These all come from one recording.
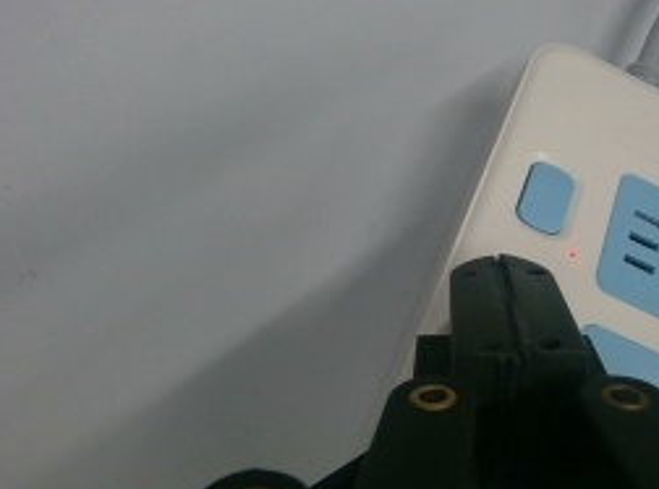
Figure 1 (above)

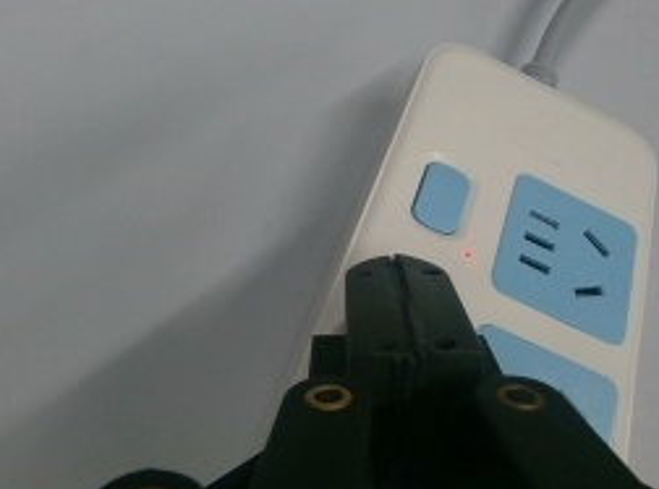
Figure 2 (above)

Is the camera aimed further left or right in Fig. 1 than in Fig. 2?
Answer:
Left
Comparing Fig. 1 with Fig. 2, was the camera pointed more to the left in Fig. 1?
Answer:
Yes
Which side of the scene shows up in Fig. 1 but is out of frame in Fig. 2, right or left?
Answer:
Left
